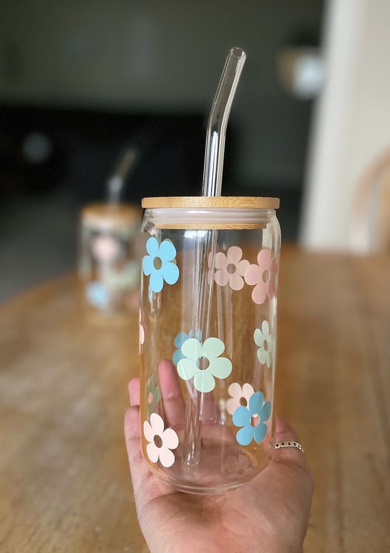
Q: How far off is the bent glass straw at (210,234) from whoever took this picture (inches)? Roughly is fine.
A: 15
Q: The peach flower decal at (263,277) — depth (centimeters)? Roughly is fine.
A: 39
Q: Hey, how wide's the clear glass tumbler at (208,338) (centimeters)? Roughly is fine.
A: 7
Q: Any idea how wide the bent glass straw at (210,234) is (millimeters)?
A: 9
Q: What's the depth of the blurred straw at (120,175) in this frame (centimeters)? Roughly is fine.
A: 68
